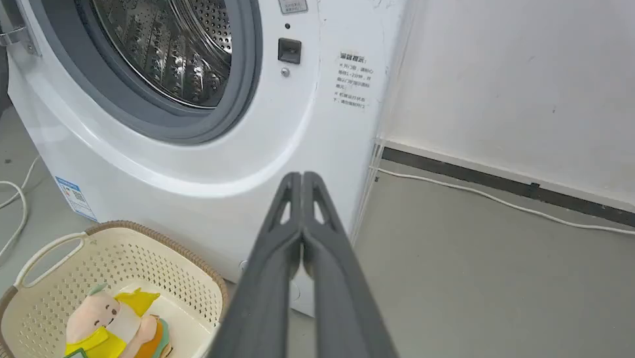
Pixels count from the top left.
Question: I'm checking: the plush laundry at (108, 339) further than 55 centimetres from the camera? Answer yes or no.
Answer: No

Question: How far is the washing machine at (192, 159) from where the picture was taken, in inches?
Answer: 18.0 inches

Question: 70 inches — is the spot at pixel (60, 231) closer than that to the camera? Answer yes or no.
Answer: Yes

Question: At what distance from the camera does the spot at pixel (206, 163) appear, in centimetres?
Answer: 45.2 centimetres

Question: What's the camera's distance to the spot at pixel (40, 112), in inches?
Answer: 19.9 inches

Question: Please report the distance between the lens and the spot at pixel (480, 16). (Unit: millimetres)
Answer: 663 millimetres

